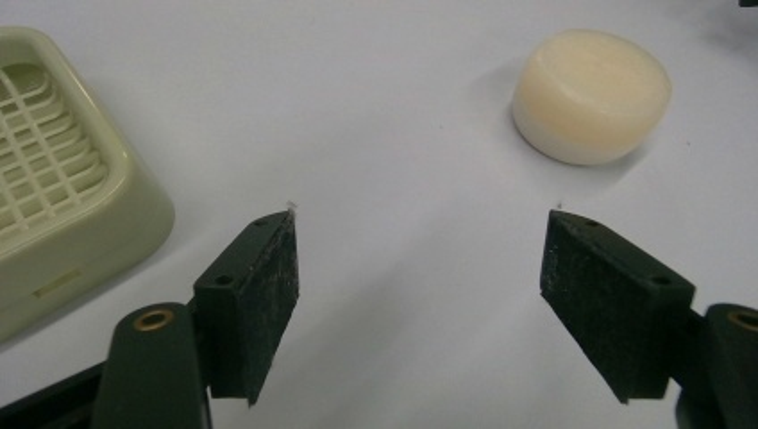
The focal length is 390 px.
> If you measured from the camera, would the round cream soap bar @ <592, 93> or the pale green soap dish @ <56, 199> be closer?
the pale green soap dish
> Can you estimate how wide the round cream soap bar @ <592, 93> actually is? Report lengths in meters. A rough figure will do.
approximately 0.06 m
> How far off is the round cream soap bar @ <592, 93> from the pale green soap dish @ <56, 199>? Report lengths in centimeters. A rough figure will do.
approximately 22 cm
